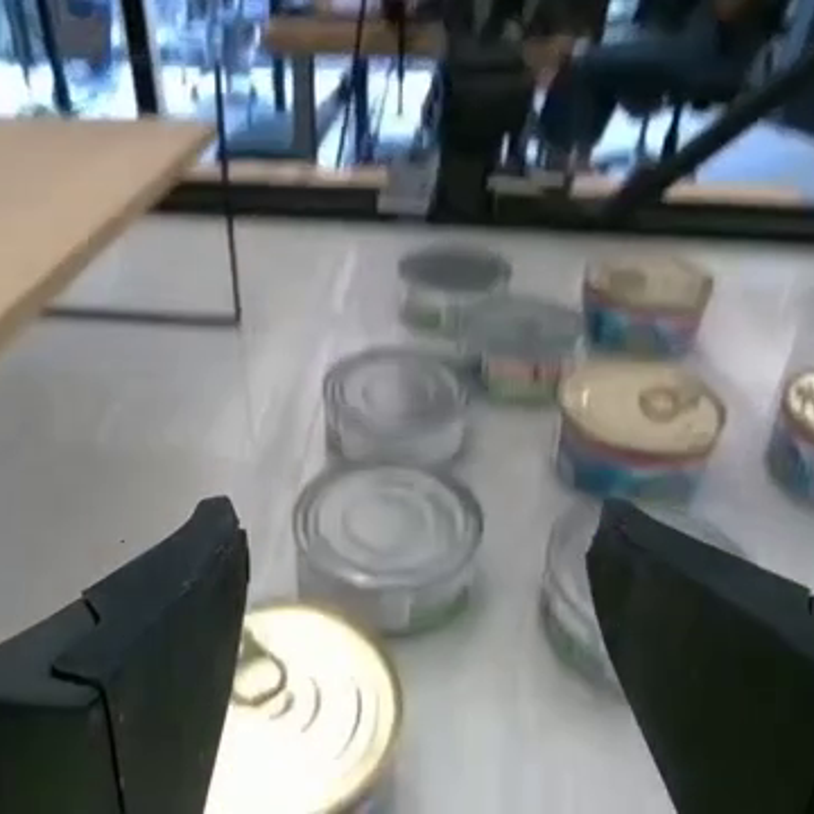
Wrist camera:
- the tin located at (641,428) horizontal side vs hand: right
- tool tip to the silver-topped can located at (394,392) along axis (mm): 296
- the blue-and-red-labelled can located at (645,292) distance to camera (mm): 491
